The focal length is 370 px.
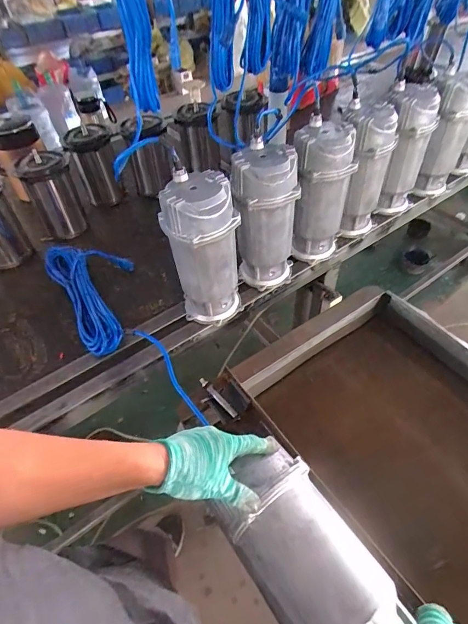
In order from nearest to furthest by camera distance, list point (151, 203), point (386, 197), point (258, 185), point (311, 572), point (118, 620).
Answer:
point (118, 620) < point (311, 572) < point (258, 185) < point (386, 197) < point (151, 203)

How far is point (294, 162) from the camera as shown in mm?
695

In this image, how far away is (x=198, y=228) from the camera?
618 mm

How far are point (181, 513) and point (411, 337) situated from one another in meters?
0.957

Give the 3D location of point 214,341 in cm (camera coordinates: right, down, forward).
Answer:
(-4.5, 6.7, 84.4)

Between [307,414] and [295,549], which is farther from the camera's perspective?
[307,414]

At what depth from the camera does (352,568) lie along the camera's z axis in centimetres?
42.0

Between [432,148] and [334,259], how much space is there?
418 millimetres

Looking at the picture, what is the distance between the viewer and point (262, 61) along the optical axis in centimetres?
101.1

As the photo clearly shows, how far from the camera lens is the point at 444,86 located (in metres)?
0.913

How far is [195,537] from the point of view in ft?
3.996

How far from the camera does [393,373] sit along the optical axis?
31.18 inches

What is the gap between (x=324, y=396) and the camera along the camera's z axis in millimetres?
802

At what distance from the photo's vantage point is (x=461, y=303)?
1.903 metres

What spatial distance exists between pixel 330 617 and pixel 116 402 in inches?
20.21

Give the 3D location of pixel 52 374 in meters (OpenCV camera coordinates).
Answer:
(-0.368, 0.128, 0.749)

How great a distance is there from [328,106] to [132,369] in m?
1.552

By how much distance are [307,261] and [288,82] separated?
1.994ft

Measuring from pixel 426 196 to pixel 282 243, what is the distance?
0.600 metres

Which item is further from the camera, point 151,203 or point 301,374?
point 151,203

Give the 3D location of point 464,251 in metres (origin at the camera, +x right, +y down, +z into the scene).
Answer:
(1.182, -0.311, 1.890)

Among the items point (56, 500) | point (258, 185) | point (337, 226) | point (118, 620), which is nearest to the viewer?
point (118, 620)

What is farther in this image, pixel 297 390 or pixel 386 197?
pixel 386 197
